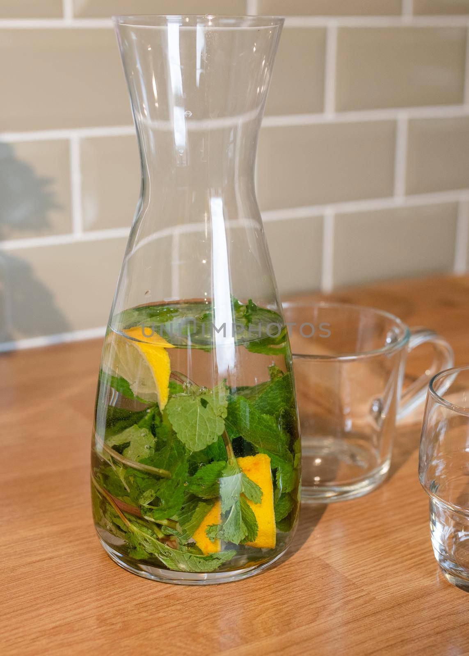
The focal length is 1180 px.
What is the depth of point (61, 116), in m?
0.849
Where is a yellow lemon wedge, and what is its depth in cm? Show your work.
Location: (266, 504)
Opposite edges: (255, 455), (268, 547)
Span in pixels = sqrt((268 - 255)^2 + (547 - 455)^2) = 93 px
True span: about 4.2 cm
Distance = focal length * true span / span in pixels = 1180 * 4.2 / 93 = 53.3 cm
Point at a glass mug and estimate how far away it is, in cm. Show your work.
Location: (353, 392)
Opposite edges: (337, 500), (362, 308)
Span in pixels = sqrt((362 - 337)^2 + (500 - 308)^2) = 194 px
True span: about 10.7 cm
Distance = focal length * true span / span in pixels = 1180 * 10.7 / 194 = 65.1 cm
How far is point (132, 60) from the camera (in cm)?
50.0
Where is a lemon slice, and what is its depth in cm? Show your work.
Location: (140, 363)
Opposite edges: (114, 333), (168, 397)
Span in pixels = sqrt((168 - 114)^2 + (397 - 333)^2) = 84 px
True span: about 3.7 cm
Distance = focal length * true span / span in pixels = 1180 * 3.7 / 84 = 52.0 cm
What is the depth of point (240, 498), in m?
0.516
